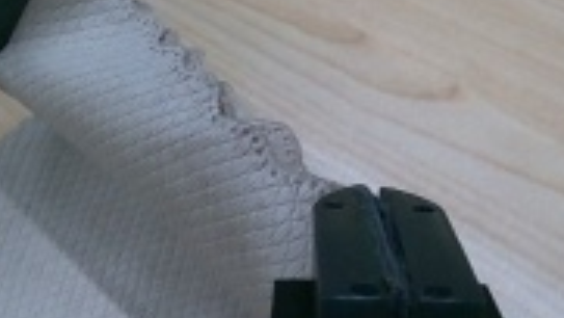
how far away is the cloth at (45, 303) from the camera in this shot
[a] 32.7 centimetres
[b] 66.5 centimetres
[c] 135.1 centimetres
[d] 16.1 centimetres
[d]
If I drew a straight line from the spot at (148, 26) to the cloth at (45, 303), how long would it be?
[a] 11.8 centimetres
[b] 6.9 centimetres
[b]
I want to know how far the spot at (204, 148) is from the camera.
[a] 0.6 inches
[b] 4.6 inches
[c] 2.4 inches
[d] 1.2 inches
[b]
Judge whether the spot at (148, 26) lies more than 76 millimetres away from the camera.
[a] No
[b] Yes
[b]
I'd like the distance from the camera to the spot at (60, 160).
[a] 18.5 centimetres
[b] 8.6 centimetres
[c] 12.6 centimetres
[a]
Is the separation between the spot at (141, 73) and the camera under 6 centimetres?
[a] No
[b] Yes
[a]
